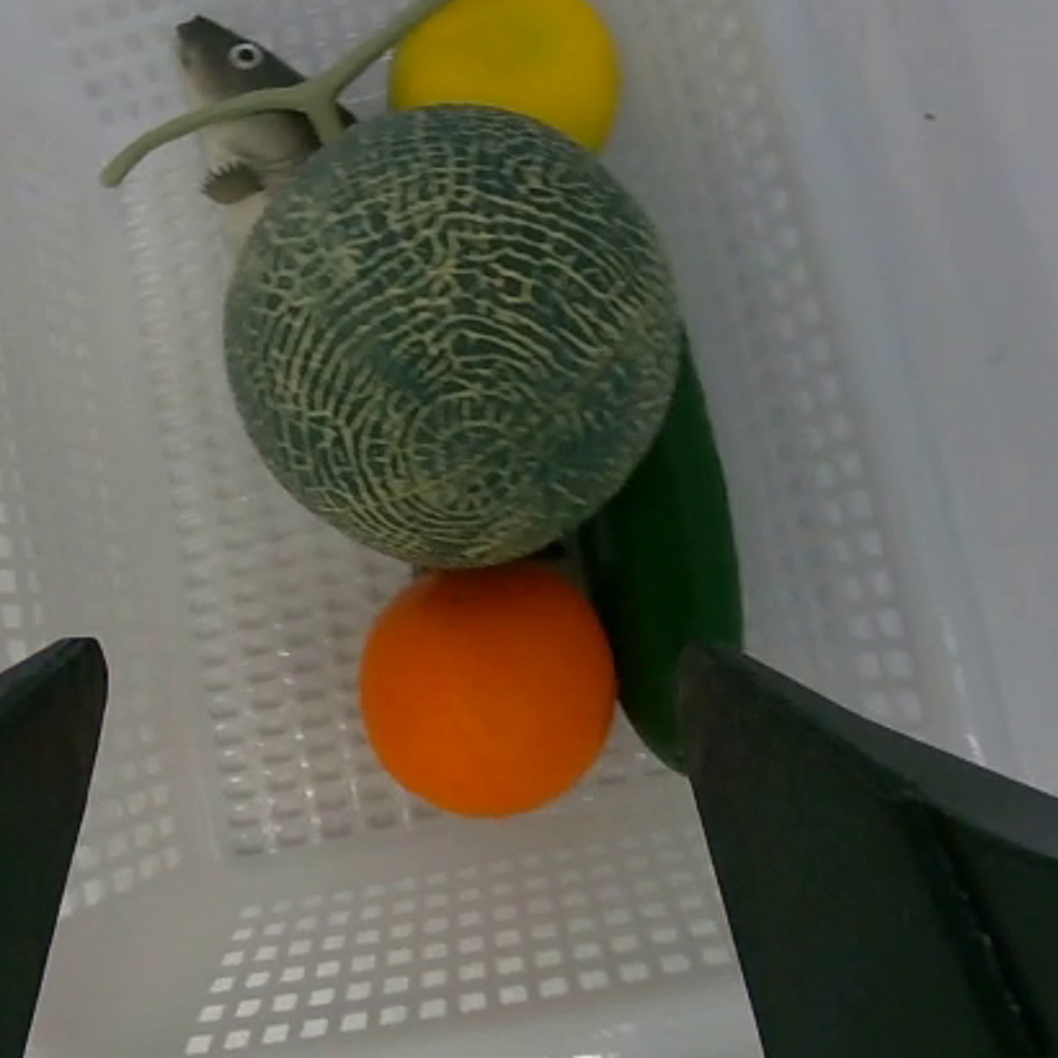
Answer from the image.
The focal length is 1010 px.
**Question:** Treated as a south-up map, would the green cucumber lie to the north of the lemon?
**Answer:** yes

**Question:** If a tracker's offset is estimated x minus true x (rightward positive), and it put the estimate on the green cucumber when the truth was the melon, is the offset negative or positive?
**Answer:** positive

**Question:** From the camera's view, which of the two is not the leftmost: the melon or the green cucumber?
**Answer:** the green cucumber

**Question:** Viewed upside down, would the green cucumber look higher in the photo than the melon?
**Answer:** yes

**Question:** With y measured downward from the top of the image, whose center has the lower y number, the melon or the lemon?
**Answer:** the lemon

